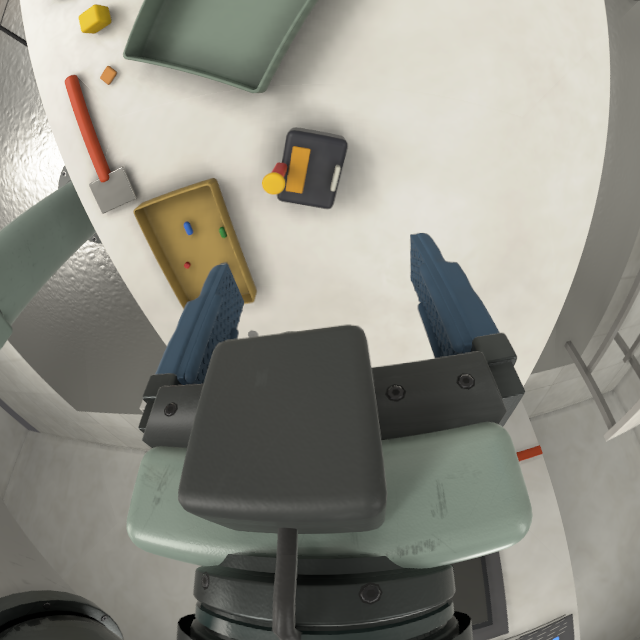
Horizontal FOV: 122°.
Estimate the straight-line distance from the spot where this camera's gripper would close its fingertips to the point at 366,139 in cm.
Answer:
26.2

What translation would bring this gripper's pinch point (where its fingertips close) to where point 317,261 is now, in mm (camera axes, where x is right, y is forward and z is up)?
(-4, 290, 61)

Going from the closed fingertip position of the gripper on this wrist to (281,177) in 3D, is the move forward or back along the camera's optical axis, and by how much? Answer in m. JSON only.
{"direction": "forward", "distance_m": 0.097}

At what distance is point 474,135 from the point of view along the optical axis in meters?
0.304

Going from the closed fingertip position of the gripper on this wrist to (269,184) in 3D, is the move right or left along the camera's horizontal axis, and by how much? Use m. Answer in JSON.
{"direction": "left", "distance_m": 0.047}

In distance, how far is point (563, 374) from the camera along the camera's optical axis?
205.6 cm

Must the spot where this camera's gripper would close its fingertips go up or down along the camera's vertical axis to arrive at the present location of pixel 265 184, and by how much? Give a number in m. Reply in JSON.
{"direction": "up", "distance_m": 0.099}

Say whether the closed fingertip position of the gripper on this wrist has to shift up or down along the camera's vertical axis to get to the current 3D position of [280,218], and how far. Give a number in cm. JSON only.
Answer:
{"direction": "up", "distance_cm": 11.4}

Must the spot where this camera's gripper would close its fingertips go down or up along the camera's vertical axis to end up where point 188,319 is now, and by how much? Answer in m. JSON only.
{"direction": "down", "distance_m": 0.026}

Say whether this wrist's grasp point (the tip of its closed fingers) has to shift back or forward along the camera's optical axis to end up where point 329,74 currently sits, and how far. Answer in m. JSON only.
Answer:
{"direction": "forward", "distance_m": 0.109}

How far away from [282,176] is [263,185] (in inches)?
0.77

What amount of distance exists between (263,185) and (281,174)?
0.081ft

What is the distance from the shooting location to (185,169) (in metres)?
0.340

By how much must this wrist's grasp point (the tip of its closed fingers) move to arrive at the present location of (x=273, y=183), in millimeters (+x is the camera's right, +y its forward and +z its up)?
(-43, 100, 99)

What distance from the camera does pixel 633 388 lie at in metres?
2.043

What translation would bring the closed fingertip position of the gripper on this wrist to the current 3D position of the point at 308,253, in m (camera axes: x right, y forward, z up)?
(-0.017, 0.280, 0.072)

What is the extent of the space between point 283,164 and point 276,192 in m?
0.059

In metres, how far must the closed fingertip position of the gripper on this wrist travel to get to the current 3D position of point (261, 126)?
0.268

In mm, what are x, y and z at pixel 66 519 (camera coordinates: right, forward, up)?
(-3407, 2347, -2681)

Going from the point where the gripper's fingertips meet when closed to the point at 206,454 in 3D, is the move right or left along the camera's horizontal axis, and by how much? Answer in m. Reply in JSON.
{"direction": "left", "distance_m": 0.018}
